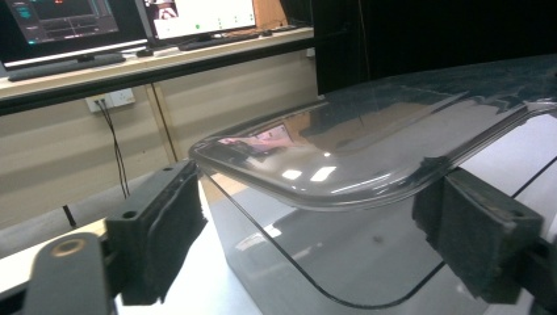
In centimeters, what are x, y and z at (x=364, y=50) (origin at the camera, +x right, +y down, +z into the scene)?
(39.8, -50.0, 132.2)

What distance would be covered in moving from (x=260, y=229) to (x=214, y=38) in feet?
5.59

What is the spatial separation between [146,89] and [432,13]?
1216 millimetres

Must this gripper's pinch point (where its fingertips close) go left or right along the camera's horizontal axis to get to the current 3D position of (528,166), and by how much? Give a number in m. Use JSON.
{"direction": "right", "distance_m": 0.266}

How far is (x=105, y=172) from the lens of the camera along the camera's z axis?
48.75 inches

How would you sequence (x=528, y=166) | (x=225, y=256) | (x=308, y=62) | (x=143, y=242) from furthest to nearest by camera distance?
(x=308, y=62), (x=528, y=166), (x=225, y=256), (x=143, y=242)

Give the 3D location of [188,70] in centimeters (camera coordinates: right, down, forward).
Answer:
(-30.7, -29.8, 96.8)

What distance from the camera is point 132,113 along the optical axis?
123.2 centimetres

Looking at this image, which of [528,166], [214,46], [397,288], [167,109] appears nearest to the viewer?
[397,288]

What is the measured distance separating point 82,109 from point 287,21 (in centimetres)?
146.3

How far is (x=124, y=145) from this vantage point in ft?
4.11

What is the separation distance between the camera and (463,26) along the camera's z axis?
1025mm

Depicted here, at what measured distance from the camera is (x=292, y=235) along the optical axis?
26.2cm

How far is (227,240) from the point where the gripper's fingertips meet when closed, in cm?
11.7

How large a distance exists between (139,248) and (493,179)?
13.73 inches

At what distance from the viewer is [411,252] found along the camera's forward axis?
0.23 m

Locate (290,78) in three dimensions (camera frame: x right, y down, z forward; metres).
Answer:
(0.071, -0.469, 1.677)

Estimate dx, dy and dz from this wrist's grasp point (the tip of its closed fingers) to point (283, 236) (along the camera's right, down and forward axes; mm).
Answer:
(-6, 65, 147)

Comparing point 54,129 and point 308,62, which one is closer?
point 54,129

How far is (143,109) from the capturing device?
126.0 cm

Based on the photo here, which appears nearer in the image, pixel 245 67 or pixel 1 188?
pixel 1 188

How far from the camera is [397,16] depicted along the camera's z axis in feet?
4.03

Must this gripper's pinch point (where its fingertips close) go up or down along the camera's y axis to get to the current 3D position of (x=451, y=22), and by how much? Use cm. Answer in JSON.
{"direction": "up", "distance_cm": 51.2}

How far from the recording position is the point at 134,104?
1227mm

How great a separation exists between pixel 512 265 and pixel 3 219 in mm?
1517

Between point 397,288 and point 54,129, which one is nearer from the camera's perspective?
point 397,288

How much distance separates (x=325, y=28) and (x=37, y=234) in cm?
174.6
